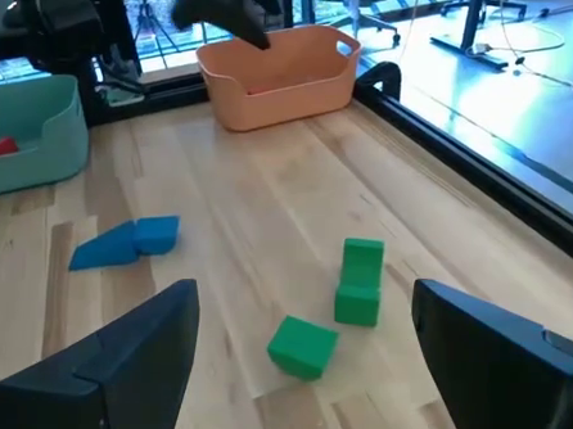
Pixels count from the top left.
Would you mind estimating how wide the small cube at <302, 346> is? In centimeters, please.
3.9 centimeters
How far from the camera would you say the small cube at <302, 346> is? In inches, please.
10.4 inches
